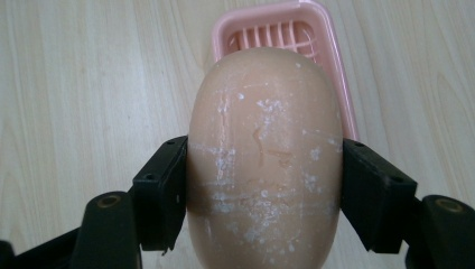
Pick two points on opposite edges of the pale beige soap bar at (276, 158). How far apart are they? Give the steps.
Actual size: about 5.1 cm
Edge pixels: (188, 158), (341, 158)
Size in the image = 341 - 188 = 153 px
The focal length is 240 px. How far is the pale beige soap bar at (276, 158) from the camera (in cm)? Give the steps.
Distance from the camera = focal length * actual size / size in the image = 240 * 5.1 / 153 = 8.0 cm
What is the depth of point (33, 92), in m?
0.202
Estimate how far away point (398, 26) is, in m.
0.197
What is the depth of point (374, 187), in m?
0.069
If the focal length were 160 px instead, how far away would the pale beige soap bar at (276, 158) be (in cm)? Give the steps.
Distance from the camera = focal length * actual size / size in the image = 160 * 5.1 / 153 = 5.3 cm
